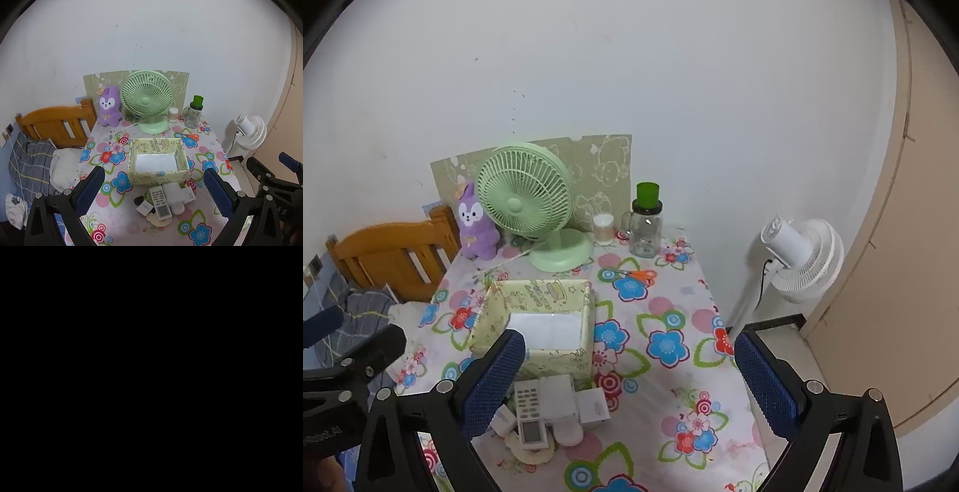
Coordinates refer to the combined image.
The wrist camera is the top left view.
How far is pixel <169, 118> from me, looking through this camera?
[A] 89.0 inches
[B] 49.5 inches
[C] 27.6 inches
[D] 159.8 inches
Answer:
C
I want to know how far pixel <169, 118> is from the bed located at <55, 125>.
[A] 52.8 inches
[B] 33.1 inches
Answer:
B
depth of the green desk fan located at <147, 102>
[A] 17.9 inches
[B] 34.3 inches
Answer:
A
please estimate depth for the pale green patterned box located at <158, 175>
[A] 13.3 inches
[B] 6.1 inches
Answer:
A
